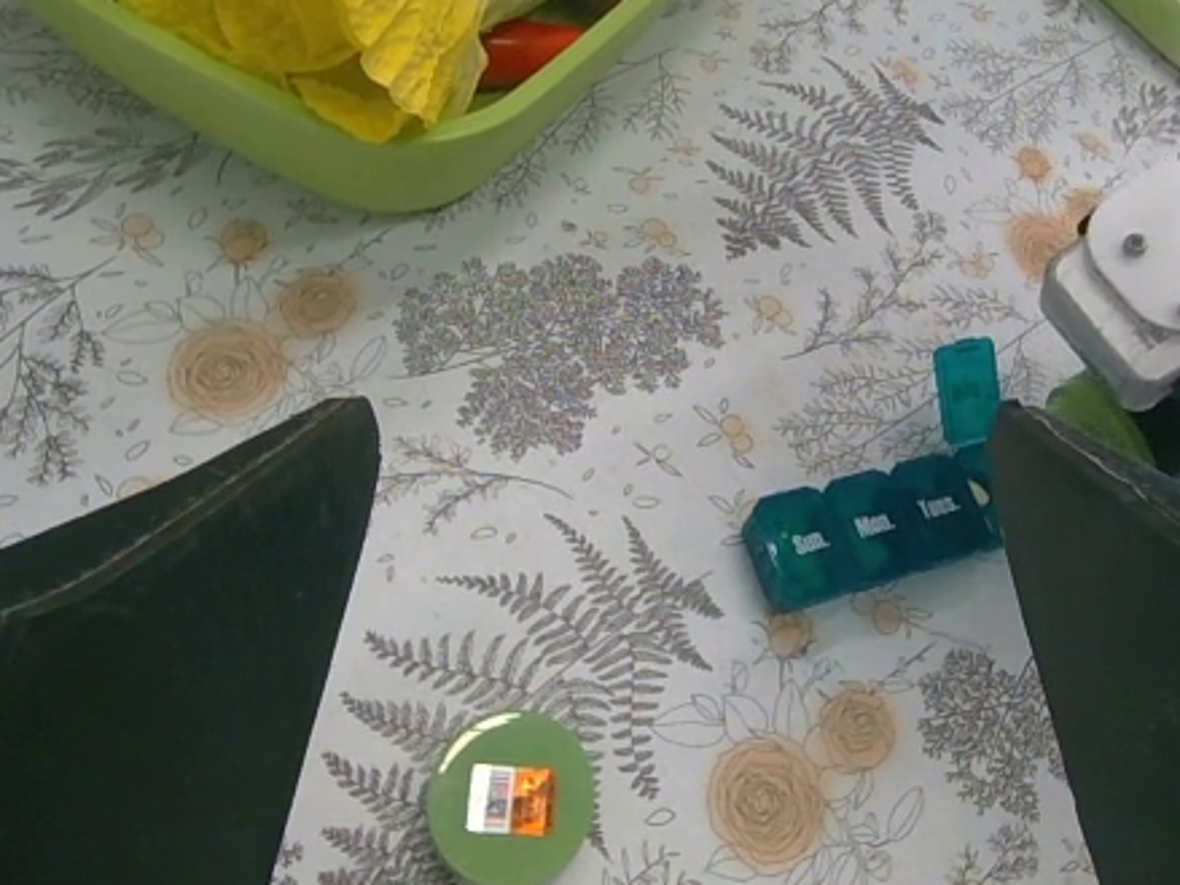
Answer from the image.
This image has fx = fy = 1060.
> What width must the gripper clear to close on the green cap at (479, 789)? A rough figure will do.
5 cm
> Depth reading at the green cap at (479, 789)? A rough figure will do.
31 cm
